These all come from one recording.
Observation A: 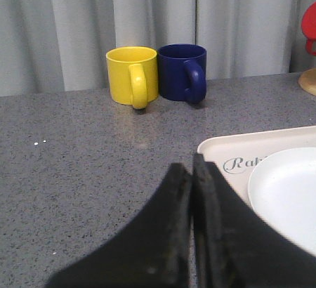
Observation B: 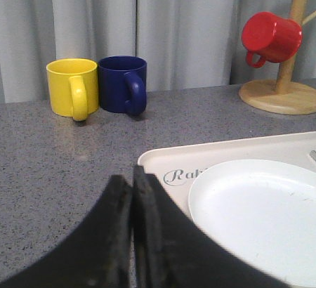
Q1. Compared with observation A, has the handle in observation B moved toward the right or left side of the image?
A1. left

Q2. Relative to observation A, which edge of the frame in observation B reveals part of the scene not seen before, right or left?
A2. right

